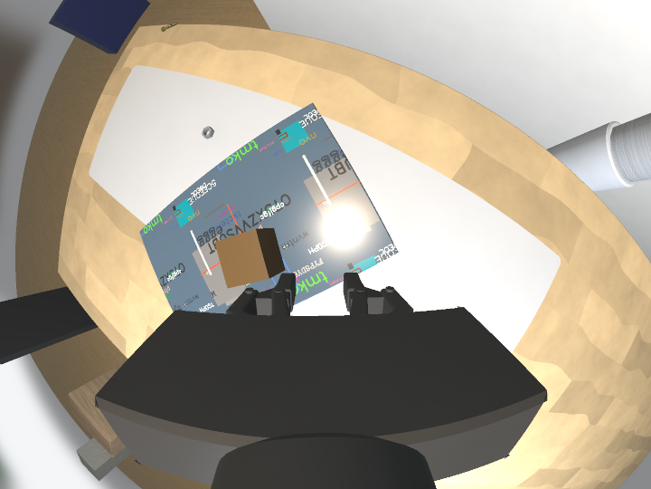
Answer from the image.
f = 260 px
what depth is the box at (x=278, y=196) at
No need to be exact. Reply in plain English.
Depth: 7 inches.

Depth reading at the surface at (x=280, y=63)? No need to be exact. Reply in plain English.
Somewhere near 10 inches.

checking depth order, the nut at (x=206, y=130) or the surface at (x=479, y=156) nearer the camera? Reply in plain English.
Should be the surface at (x=479, y=156).

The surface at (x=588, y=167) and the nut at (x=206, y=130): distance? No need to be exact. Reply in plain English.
It's about 20 inches.

